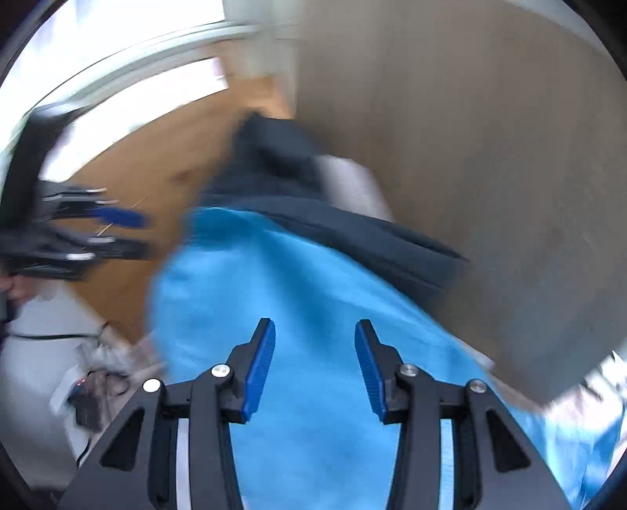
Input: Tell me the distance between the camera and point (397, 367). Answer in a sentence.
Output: I'd say 7.5 centimetres.
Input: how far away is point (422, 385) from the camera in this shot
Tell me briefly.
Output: Roughly 6.3 centimetres.
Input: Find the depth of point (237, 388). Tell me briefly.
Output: Looks like 6.7 centimetres.
